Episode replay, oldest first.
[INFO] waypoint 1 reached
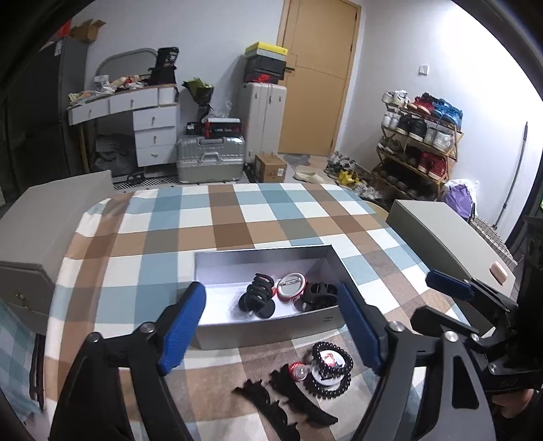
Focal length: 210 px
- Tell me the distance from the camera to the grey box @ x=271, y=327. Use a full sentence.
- From the look of it, the grey box @ x=271, y=327 is 0.187 metres from the camera.
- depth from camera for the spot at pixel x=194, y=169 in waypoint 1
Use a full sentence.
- Seen from the camera, the spot at pixel x=194, y=169 in waypoint 1 lies at a depth of 1.297 metres.
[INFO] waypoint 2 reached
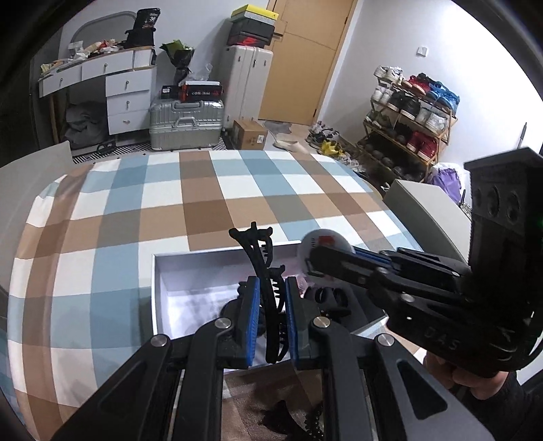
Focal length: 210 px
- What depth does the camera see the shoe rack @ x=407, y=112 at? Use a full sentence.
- The depth of the shoe rack @ x=407, y=112 is 0.986 metres.
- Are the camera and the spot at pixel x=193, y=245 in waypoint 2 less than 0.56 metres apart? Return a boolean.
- true
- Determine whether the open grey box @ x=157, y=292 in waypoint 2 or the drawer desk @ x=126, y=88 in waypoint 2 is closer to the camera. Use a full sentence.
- Weighing the open grey box @ x=157, y=292 in waypoint 2 against the drawer desk @ x=126, y=88 in waypoint 2 for camera distance, the nearer is the open grey box.
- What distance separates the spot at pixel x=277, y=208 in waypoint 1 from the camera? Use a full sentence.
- Relative to the camera, the spot at pixel x=277, y=208 in waypoint 1 sits at a depth of 0.451 metres.
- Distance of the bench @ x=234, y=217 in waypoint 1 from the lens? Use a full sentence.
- The depth of the bench @ x=234, y=217 in waypoint 1 is 0.404 metres.
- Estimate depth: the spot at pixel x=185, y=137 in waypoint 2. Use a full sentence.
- From where the picture was taken, the spot at pixel x=185, y=137 in waypoint 2 is about 1.127 metres away.
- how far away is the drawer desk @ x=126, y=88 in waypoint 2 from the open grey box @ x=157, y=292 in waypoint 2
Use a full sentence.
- The drawer desk @ x=126, y=88 in waypoint 2 lies at a distance from the open grey box @ x=157, y=292 in waypoint 2 of about 1.500 metres.
